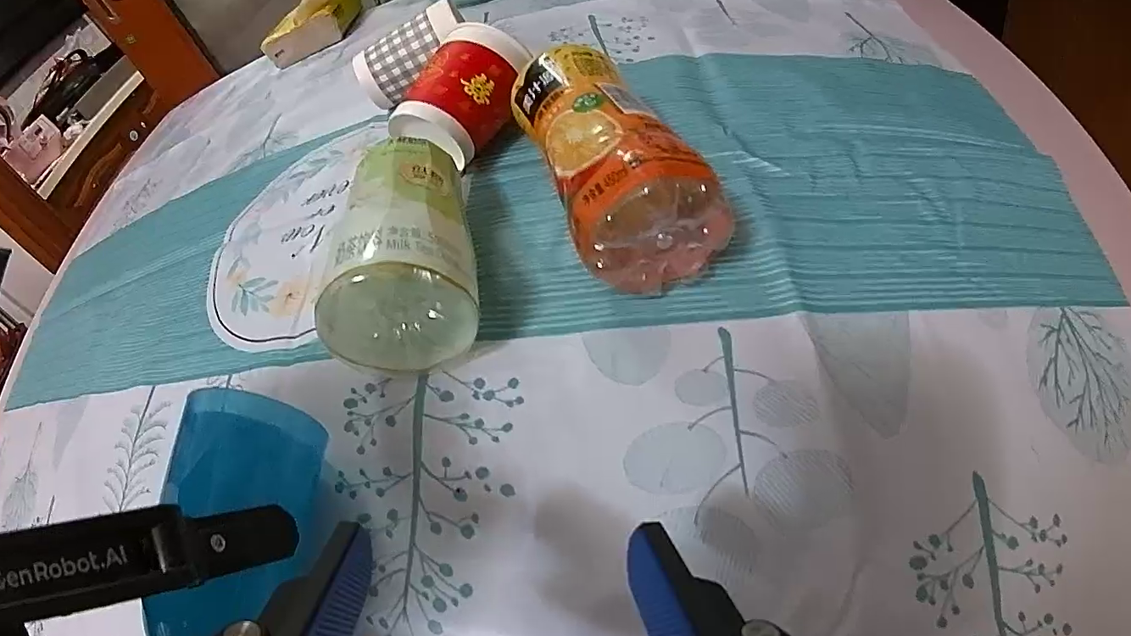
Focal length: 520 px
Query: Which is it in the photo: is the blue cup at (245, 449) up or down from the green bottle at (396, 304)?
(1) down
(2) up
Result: (1) down
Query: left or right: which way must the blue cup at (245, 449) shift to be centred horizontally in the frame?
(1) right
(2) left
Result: (1) right
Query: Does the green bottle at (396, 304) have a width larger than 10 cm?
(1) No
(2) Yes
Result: (1) No
